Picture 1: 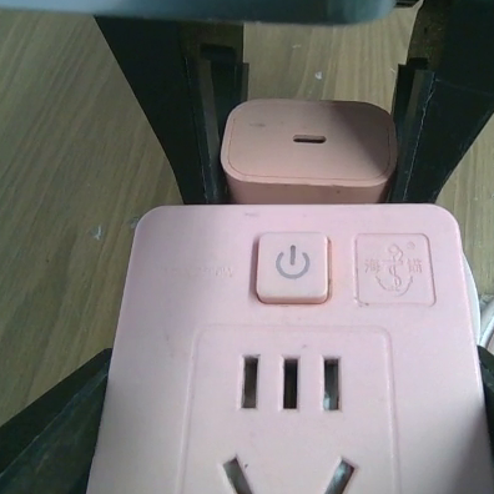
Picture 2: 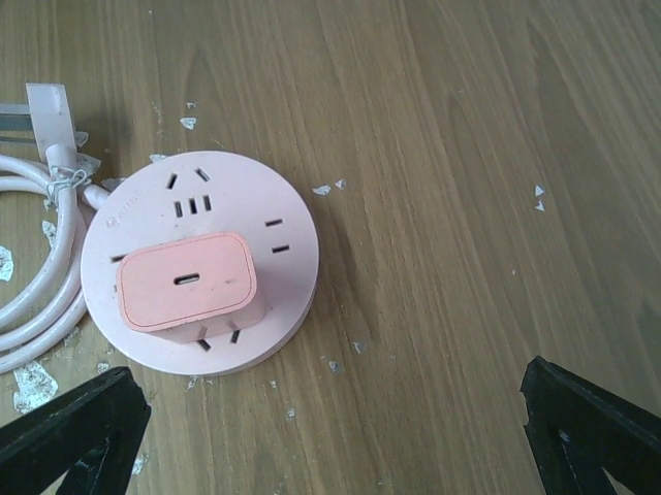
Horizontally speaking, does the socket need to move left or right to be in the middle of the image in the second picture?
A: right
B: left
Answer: A
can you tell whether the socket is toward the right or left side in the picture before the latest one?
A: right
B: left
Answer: A
